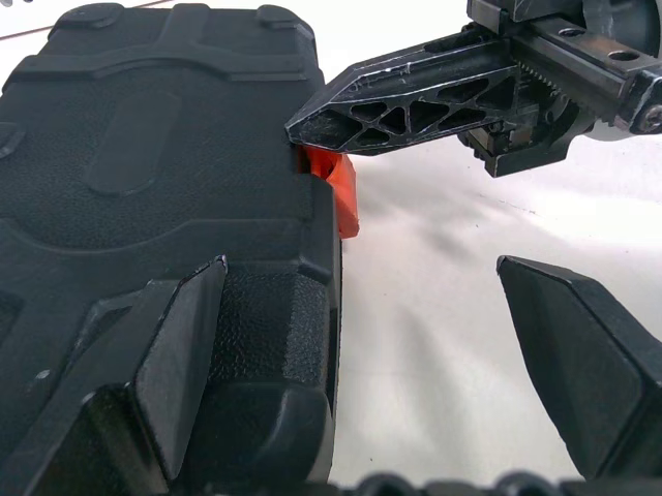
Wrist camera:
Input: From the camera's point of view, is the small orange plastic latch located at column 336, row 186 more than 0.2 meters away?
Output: No
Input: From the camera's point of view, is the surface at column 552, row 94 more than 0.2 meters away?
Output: No
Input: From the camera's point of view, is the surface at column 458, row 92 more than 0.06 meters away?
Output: Yes
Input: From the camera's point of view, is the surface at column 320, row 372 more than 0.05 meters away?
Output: Yes
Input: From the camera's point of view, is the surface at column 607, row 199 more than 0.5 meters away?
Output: No
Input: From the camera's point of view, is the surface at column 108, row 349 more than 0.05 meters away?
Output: Yes
